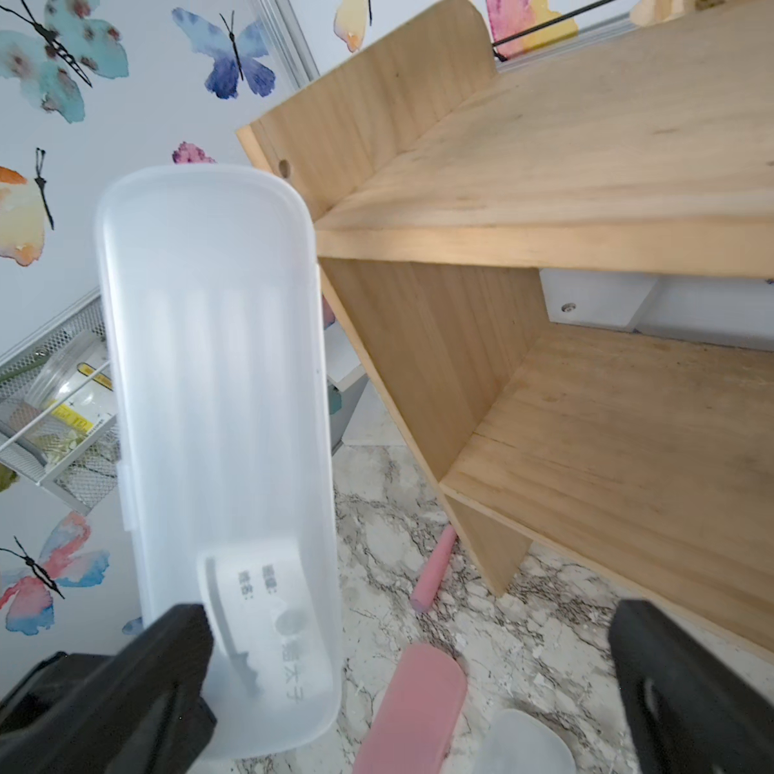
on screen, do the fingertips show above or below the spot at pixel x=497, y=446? below
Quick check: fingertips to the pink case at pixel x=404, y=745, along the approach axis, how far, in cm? 17.3 cm
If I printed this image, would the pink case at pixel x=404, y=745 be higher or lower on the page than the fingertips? lower
